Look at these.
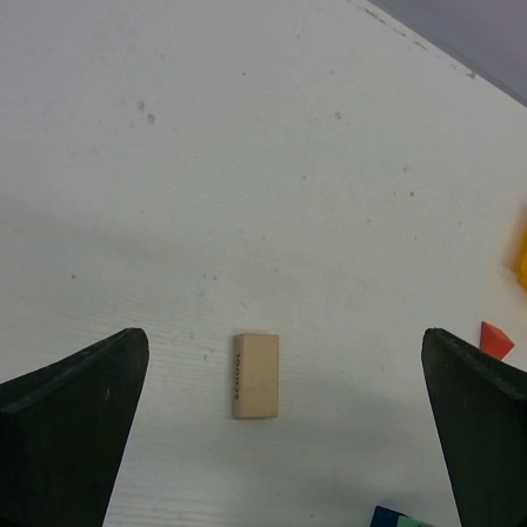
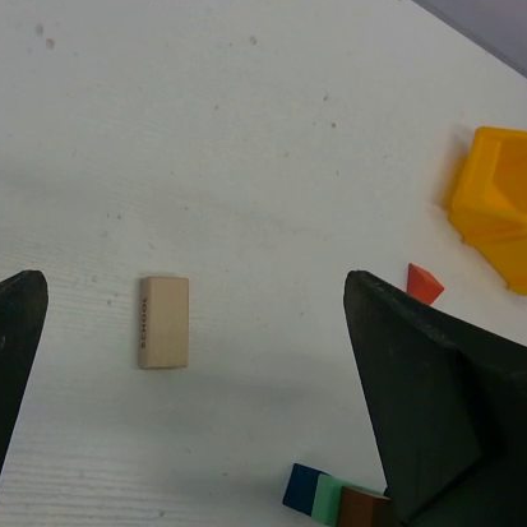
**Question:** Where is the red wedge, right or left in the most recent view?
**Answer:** Right

